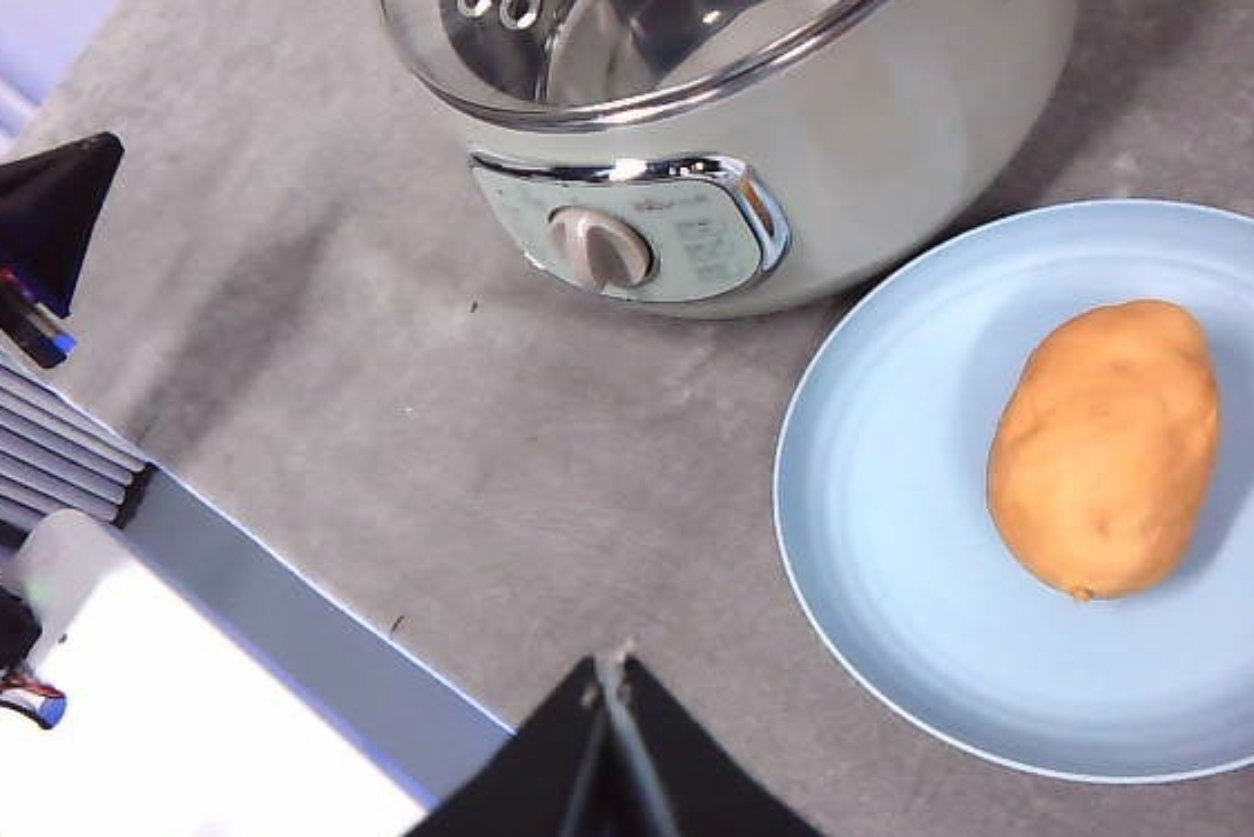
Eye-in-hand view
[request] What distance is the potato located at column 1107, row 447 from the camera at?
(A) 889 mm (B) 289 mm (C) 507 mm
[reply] B
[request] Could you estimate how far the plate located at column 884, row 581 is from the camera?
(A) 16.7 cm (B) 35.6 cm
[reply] B
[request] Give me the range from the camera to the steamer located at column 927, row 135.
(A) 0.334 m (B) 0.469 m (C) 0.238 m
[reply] A
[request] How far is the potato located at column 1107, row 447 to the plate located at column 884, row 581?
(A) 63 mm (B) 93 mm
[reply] B
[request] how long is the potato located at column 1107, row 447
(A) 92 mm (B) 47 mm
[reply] A
